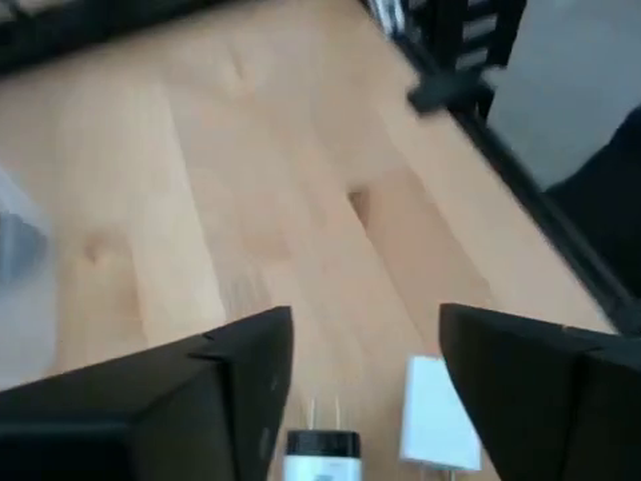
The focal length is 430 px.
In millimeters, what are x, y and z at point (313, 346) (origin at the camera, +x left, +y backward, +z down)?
(4, -222, 55)

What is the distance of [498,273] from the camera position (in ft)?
0.752

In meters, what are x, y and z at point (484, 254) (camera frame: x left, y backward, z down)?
(-0.090, -0.236, 0.008)

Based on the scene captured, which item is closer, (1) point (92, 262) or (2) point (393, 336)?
(2) point (393, 336)

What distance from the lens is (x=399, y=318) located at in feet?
0.735

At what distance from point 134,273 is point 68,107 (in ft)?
0.570

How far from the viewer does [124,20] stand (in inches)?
14.79

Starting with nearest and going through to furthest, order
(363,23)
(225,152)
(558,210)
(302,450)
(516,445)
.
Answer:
(516,445), (302,450), (558,210), (225,152), (363,23)

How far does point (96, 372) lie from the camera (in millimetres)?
55

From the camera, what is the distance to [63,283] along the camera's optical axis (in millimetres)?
259

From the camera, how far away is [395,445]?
0.194 m

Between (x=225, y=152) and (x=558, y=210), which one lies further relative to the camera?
(x=225, y=152)

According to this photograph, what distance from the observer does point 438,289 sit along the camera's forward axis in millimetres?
229

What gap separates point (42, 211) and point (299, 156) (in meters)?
0.178

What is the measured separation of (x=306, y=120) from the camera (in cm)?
30.2

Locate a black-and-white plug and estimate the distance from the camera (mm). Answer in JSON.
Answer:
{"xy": [319, 453], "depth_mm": 169}

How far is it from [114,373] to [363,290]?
0.187 meters

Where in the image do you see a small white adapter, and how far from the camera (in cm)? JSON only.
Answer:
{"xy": [433, 413], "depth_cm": 18.0}

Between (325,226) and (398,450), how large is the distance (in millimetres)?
126
